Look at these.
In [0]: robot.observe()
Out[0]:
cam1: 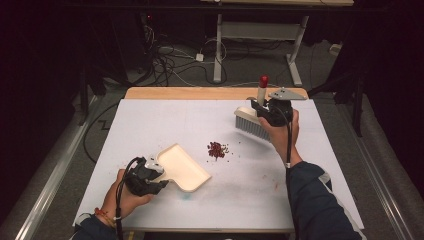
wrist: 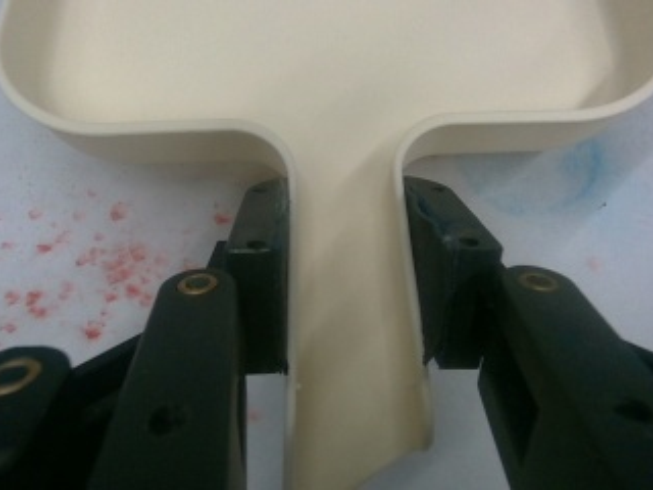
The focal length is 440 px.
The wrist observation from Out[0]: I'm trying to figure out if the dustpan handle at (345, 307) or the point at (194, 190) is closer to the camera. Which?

The dustpan handle at (345, 307) is nearer.

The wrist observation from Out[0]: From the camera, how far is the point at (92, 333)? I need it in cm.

Roughly 13.1 cm from the viewpoint.

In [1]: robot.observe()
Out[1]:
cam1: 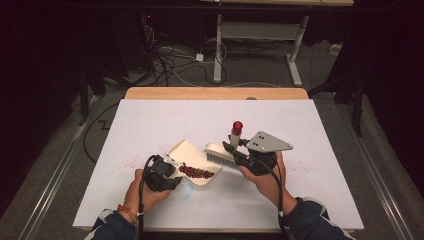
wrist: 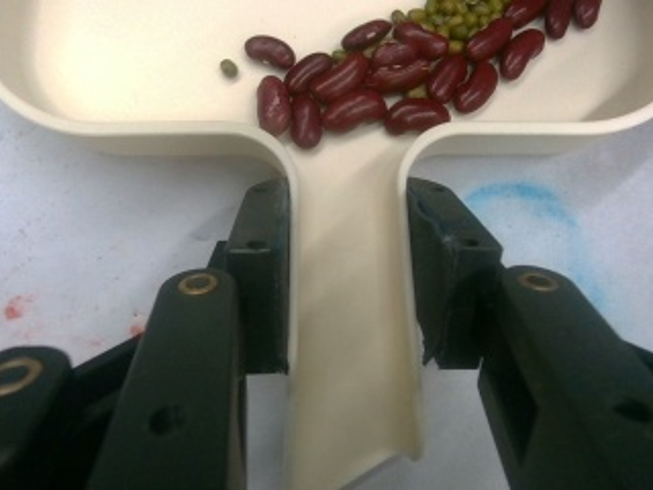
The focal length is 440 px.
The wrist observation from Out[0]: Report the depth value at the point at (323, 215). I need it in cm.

Close to 10.7 cm.

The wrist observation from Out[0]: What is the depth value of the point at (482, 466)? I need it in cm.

Estimated at 12.3 cm.

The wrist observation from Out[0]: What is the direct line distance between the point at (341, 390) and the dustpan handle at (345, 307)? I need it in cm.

About 1.8 cm apart.

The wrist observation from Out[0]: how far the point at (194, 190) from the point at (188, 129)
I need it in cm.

roughly 4.5 cm

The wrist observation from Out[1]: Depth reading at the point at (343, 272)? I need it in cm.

Roughly 10.2 cm.

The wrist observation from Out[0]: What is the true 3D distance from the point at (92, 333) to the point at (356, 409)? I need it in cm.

8.5 cm or so.

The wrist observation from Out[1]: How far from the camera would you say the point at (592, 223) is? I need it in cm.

About 11.9 cm from the camera.

